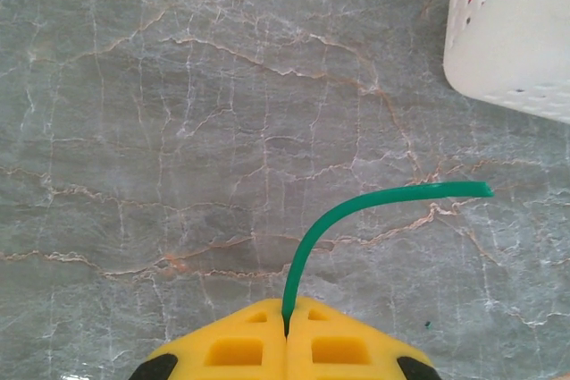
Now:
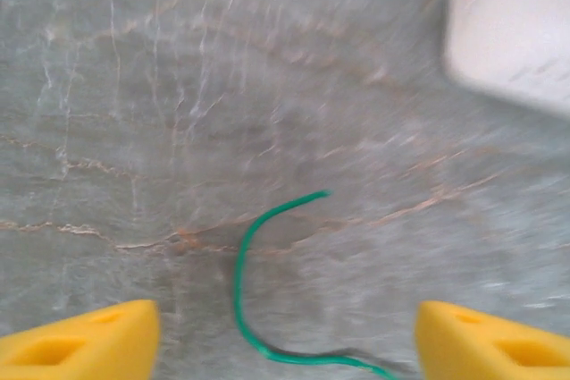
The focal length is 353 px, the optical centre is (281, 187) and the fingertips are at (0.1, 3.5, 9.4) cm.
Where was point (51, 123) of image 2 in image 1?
[35, 149]
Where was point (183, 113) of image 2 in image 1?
[170, 134]
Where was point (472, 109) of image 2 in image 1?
[471, 120]
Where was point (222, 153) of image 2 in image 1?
[211, 174]
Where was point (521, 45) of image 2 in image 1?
[516, 67]
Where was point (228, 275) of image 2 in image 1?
[217, 299]
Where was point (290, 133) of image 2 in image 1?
[281, 152]
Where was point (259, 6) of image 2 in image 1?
[248, 18]
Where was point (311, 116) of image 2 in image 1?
[302, 133]
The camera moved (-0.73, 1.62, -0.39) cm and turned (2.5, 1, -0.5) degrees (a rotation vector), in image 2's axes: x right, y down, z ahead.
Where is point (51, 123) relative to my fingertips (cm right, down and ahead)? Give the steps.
Match in image 1: (35, 149)
Lens distortion: small
Without the rotation = (35, 149) rotated by (-2.5, -1, 0.5) degrees = (27, 162)
Parallax in y = 162 - 123 = 39 px
Pixels from centre = 162 - 187 = -25 px
Depth = (focal length · move down - pixels from centre · move ahead) / parallax = (353 · 1.62 - (-25) · (-0.39)) / 39 = (571.86 - 9.75) / 39 = 562.11 / 39 = 14.4 cm
Right of the camera = (x - centre x) · depth / focal length = (51 - 281) · 14.4 / 353 = -9.4 cm
Down from the camera = (y - centre y) · depth / focal length = (123 - 187) · 14.4 / 353 = -2.6 cm
Offset = (right, down, depth) - fingertips = (-9.4, -2.6, 14.4) - (0.1, 3.5, 9.4) = (-9.5, -6.1, 5.0) cm
Between the fingers? no
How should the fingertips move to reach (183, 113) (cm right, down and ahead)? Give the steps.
Match in image 1: (170, 134)
Lens distortion: small
Without the rotation = (170, 134) rotated by (-2.5, -1, 0.5) degrees = (164, 148)
Parallax in y = 148 - 113 = 35 px
Pixels from centre = 148 - 187 = -39 px
Depth = (focal length · move down - pixels from centre · move ahead) / parallax = (353 · 1.62 - (-39) · (-0.39)) / 35 = (571.86 - 15.21) / 35 = 556.65 / 35 = 15.9 cm
Right of the camera = (x - centre x) · depth / focal length = (183 - 281) · 15.9 / 353 = -4.4 cm
Down from the camera = (y - centre y) · depth / focal length = (113 - 187) · 15.9 / 353 = -3.3 cm
Offset = (right, down, depth) - fingertips = (-4.4, -3.3, 15.9) - (0.1, 3.5, 9.4) = (-4.5, -6.8, 6.5) cm
Between the fingers? no
